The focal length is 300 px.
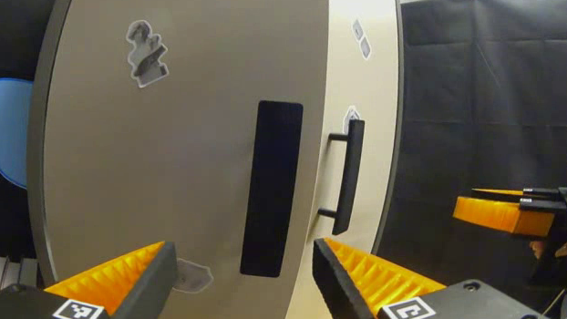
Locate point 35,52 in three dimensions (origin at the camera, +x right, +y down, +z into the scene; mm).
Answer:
(-604, -267, 473)

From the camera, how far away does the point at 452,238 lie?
3.357 ft

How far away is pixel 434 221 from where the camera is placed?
1083 mm

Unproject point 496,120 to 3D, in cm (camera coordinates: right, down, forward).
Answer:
(84.7, -11.8, 92.2)

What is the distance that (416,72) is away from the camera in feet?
3.790

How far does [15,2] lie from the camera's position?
1.241ft

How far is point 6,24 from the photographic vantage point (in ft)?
1.263

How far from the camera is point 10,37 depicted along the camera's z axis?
407mm

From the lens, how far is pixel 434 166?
1103 millimetres

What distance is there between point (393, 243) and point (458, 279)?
0.374 metres

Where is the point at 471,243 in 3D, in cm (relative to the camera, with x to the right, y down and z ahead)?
(76.4, 42.5, 96.4)

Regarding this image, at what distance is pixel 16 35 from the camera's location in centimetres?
41.8

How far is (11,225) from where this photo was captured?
50.2cm

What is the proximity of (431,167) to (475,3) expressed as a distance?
84.6cm

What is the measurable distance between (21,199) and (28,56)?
418 millimetres
